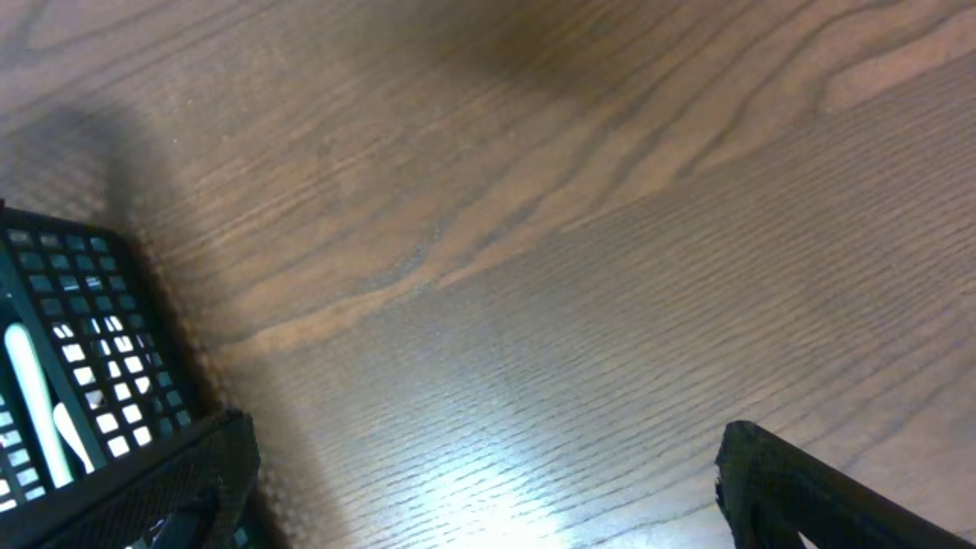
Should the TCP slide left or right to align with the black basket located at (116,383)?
Left, as far as I can tell.
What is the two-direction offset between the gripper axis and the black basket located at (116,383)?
Move 18.0 cm to the left and 7.8 cm down.
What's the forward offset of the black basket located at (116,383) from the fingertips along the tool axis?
The black basket located at (116,383): 12.2 cm.
